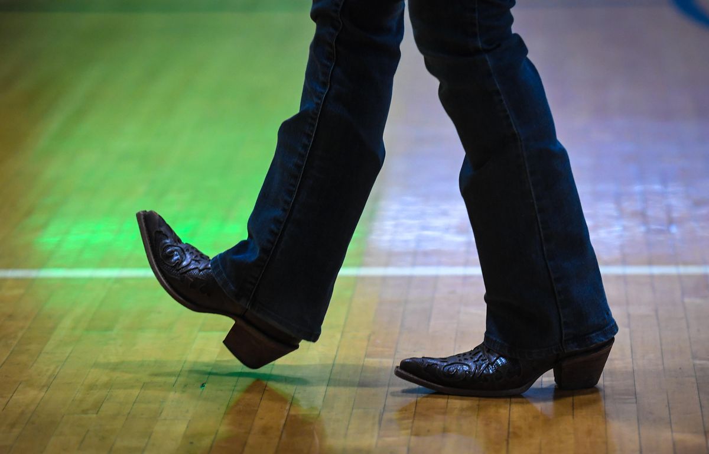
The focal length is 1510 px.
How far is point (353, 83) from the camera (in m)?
1.986
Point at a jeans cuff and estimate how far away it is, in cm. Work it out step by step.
Pixel: (553, 349)
Edges: (488, 347), (614, 334)
Span in pixels = √((614 - 488)² + (347 - 334)²) = 127 px
True span ≈ 16.8 cm
Depth = focal length × true span / span in pixels = 1510 × 16.8 / 127 = 199.7 cm
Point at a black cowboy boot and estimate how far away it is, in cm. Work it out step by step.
Pixel: (503, 371)
Edges: (396, 375), (605, 365)
Span in pixels = √((605 - 396)² + (375 - 365)²) = 209 px
True span ≈ 28.0 cm
Depth = focal length × true span / span in pixels = 1510 × 28.0 / 209 = 202.3 cm
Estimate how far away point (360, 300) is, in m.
2.395
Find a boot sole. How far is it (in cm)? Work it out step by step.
Pixel: (240, 330)
Edges: (135, 216), (270, 362)
Span in pixels = √((270 - 135)² + (362 - 216)²) = 199 px
True span ≈ 27.2 cm
Depth = focal length × true span / span in pixels = 1510 × 27.2 / 199 = 206.4 cm
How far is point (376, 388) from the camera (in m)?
2.083
